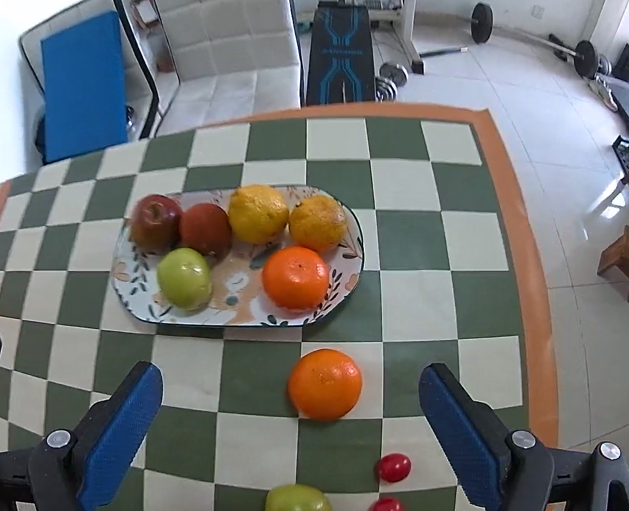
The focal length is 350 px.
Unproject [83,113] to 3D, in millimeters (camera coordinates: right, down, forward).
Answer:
(-667, -427, 790)

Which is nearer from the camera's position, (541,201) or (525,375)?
(525,375)

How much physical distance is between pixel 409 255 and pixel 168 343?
0.275 meters

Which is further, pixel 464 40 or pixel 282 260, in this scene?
pixel 464 40

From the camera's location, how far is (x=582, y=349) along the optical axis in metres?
0.963

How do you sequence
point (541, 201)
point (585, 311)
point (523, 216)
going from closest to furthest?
point (523, 216), point (585, 311), point (541, 201)

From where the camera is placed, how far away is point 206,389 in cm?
31.5

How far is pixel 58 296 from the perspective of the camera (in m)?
0.364

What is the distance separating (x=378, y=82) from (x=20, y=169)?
144.1 cm

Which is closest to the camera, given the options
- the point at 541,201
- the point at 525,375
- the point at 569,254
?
the point at 525,375

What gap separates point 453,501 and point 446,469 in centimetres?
3.7

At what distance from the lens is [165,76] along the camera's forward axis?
1.609 meters

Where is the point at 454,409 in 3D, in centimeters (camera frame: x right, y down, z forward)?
(4.0, 4.2, 8.4)

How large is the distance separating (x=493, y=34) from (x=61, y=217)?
8.565ft

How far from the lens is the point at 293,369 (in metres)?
0.294

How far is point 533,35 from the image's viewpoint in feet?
5.636

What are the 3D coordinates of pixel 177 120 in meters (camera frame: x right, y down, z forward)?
(-0.388, -0.395, 0.895)

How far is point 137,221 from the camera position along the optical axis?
0.326 meters

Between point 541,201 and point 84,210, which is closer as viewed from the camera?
point 84,210

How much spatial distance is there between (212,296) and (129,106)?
3.016 feet

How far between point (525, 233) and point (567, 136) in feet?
5.292

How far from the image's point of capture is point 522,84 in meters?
1.566

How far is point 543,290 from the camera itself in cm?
33.6
